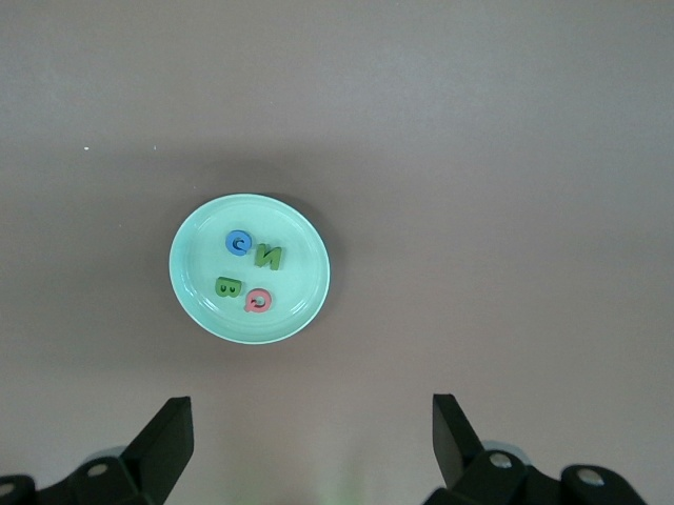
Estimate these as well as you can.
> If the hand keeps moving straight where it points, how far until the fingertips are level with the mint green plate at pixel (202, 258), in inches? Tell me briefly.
14.2 inches from the fingertips.
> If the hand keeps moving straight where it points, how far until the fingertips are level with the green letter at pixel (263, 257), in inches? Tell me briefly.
14.1 inches from the fingertips.
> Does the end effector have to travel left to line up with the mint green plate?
yes
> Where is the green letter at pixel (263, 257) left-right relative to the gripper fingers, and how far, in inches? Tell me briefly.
Approximately 3.2 inches to the left.
